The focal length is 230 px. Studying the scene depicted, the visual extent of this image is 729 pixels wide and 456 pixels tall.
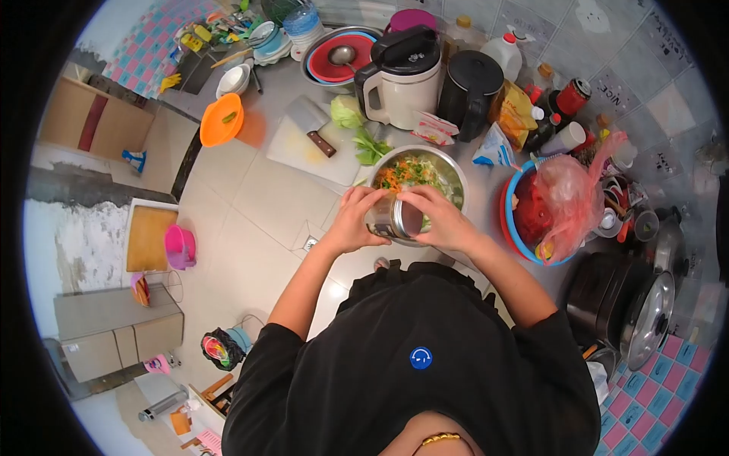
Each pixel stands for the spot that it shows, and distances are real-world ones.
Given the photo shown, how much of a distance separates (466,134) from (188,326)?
3.06 metres

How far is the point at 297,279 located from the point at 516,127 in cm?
67.0

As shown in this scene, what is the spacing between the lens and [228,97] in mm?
705

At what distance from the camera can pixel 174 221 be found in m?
1.82

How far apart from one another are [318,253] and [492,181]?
0.61 meters

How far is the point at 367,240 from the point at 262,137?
2.068ft

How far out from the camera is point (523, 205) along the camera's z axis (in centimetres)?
50.3

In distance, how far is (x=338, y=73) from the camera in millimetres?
659

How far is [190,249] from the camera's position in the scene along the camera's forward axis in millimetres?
1556

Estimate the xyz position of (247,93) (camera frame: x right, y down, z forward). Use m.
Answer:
(-0.585, -0.592, 0.767)

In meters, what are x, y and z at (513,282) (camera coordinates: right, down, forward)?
(0.223, 0.089, 0.340)

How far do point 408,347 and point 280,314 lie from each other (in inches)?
9.76

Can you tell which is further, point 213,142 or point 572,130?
point 213,142

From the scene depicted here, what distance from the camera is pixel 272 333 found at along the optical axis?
33.9cm

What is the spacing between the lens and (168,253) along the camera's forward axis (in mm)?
1560

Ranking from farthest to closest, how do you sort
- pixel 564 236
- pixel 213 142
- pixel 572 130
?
pixel 213 142 > pixel 572 130 > pixel 564 236

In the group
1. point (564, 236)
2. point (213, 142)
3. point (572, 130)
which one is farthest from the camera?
point (213, 142)

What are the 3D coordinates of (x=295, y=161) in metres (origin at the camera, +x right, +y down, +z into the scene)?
(-0.276, -0.218, 0.693)

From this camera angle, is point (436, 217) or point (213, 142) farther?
point (213, 142)

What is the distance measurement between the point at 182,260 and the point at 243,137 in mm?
1670

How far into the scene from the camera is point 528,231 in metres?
0.49

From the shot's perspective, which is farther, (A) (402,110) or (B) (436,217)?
(A) (402,110)

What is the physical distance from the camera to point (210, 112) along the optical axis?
68.7cm
